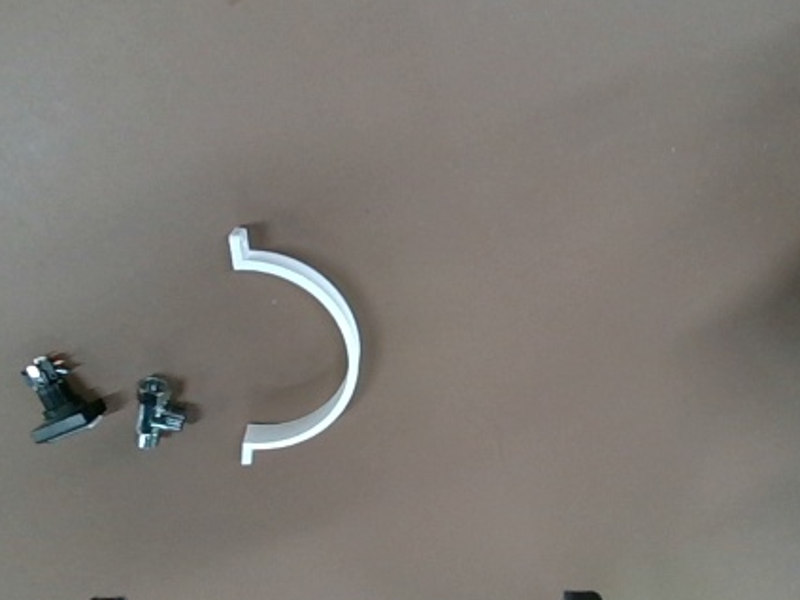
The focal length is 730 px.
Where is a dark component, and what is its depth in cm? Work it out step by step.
Position in the image: (70, 412)
Endpoints: (59, 360), (71, 434)
Apparent size = √((71 − 59)² + (434 − 360)²) = 75 px
Actual size ≈ 6.1 cm
Distance = focal length × actual size ÷ apparent size = 730 × 6.1 ÷ 75 = 59.4 cm
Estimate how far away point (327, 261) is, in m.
0.541
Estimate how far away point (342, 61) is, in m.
0.483
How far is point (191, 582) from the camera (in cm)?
67.6
